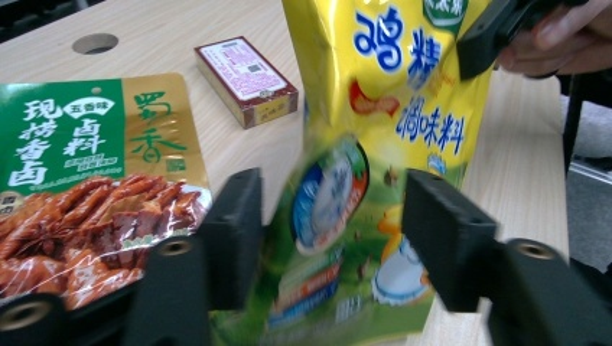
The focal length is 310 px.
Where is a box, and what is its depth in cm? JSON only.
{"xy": [253, 90], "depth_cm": 29.4}
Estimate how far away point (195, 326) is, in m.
0.05
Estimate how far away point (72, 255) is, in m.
0.20
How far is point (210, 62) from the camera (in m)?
0.32
